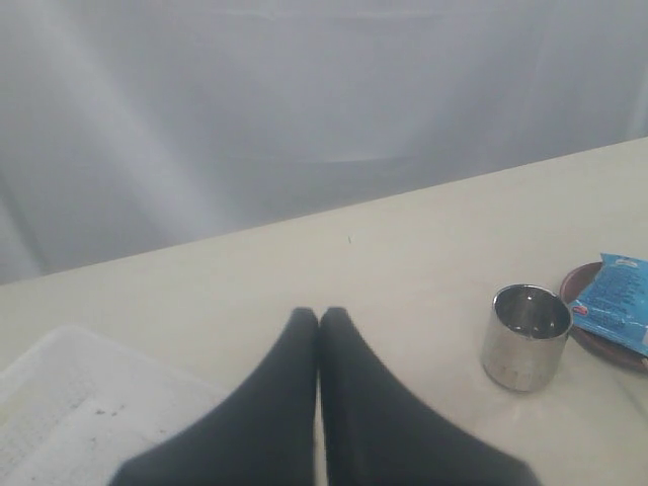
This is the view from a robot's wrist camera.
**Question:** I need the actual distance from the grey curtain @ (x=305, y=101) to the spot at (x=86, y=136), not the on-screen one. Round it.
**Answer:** 37 cm

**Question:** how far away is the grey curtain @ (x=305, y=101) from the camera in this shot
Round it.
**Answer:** 91 cm

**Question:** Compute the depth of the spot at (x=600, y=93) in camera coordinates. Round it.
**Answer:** 106 cm

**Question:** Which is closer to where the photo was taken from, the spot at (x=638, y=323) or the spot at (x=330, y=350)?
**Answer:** the spot at (x=330, y=350)

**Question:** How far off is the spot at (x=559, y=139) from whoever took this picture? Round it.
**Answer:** 110 cm

